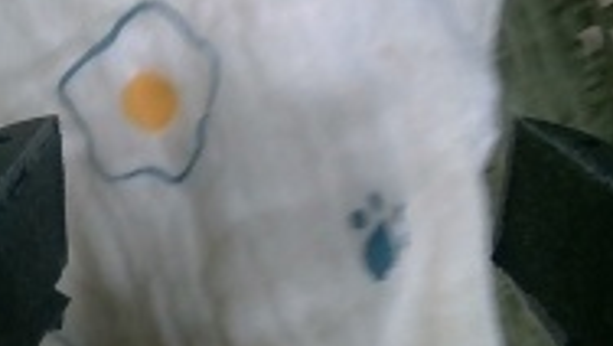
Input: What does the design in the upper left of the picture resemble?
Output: A fried egg
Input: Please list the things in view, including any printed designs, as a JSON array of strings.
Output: ["white cloth", "fried egg design", "blue paw-like design", "dark gripper jaws", "green background surface"]
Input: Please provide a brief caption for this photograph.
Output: Decorated fabric between gripper jaws
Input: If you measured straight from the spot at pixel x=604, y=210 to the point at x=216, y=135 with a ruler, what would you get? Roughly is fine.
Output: 6 cm
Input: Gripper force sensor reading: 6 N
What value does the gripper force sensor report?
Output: The gripper force sensor reports 6 N.
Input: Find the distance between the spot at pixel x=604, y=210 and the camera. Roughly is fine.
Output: 8 cm
